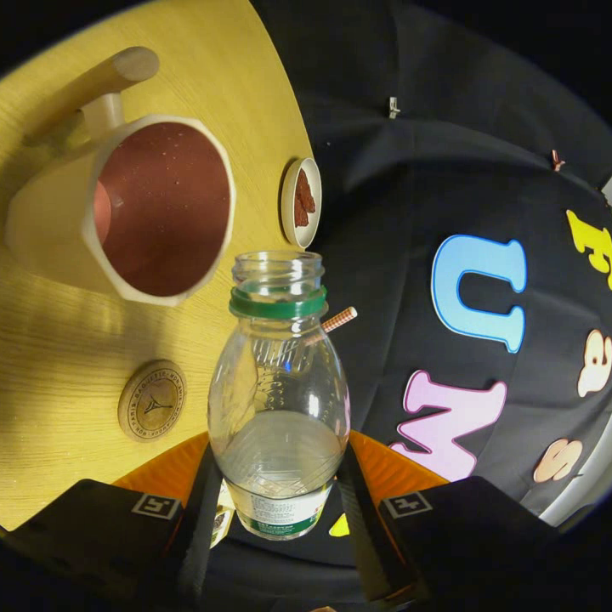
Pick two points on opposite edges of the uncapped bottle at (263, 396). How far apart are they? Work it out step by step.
Real size ≈ 5.3 cm
Endpoints: (208, 396), (348, 396)
Apparent size = 348 − 208 = 140 px
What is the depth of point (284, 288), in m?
0.087
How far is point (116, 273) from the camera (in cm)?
7.0
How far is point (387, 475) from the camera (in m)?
0.086
